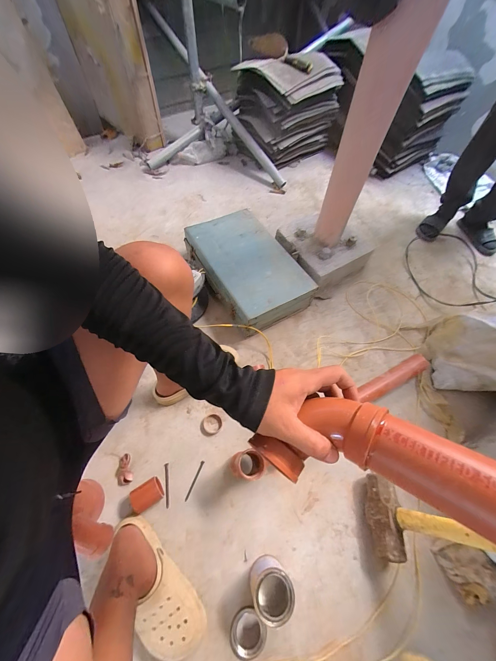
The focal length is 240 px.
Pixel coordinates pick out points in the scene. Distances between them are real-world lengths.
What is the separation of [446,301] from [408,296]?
0.153 m

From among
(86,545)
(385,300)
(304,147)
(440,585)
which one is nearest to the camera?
(86,545)

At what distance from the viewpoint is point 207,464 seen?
26.99 inches

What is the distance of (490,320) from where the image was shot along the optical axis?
73.5 cm

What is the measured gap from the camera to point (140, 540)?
0.542 metres

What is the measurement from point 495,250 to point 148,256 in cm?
155.3

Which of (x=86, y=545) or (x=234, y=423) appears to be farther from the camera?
(x=234, y=423)

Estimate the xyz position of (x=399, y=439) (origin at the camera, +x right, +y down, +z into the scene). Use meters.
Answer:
(0.132, 0.095, 0.213)

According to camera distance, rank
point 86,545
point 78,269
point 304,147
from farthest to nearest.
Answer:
point 304,147
point 86,545
point 78,269

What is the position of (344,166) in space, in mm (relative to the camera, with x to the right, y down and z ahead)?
(298, -503, 748)

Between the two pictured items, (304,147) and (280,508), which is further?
(304,147)

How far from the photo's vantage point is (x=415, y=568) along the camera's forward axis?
1.957ft

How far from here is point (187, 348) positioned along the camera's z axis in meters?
0.266

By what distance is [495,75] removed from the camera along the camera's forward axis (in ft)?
4.305

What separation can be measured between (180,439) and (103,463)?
0.208 m

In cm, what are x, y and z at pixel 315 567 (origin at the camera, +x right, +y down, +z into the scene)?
(16.4, 57.5, 59.2)

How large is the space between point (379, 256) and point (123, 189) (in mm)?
1349

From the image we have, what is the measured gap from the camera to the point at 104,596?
41.7cm

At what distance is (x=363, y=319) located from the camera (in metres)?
0.948

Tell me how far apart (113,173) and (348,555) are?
1.897m

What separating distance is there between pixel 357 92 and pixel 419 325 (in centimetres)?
77.6

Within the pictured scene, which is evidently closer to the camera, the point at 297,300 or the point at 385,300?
the point at 297,300

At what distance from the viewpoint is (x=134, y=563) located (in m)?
0.485
